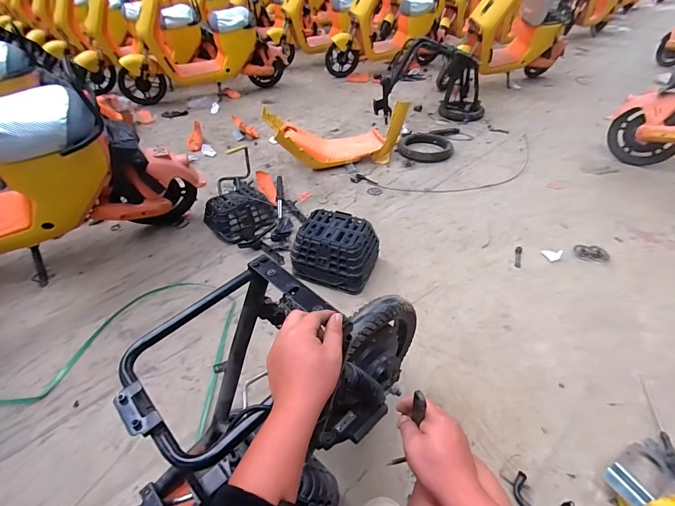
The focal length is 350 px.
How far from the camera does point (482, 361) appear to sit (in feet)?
3.803

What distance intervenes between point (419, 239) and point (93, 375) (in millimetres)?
1363

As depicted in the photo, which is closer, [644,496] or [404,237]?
[644,496]

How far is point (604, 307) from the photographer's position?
1311 mm

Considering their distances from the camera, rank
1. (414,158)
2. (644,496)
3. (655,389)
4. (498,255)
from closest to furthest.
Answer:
1. (644,496)
2. (655,389)
3. (498,255)
4. (414,158)

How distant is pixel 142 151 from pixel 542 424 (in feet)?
5.511

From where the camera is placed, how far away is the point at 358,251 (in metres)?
1.306

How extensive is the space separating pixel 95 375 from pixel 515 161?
240.5 centimetres

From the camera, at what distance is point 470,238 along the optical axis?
1646 millimetres

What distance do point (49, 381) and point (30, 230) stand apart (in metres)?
0.632

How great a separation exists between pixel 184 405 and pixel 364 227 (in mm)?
860

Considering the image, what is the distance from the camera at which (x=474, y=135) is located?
2.505 metres

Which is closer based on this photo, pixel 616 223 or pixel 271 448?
pixel 271 448

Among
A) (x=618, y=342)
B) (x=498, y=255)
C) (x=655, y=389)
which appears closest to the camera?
(x=655, y=389)

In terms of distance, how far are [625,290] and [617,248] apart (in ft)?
1.094

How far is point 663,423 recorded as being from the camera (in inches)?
39.59

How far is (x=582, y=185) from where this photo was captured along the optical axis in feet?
6.562

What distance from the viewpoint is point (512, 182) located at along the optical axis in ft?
6.658

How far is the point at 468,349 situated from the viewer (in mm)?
1192

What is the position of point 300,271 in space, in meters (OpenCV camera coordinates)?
(-0.154, 0.076, 1.457)

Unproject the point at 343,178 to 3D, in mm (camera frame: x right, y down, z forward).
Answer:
(33, -450, 2112)

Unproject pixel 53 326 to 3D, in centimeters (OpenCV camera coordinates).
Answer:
(-99.5, 25.6, 122.9)

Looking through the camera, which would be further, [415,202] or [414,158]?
[414,158]
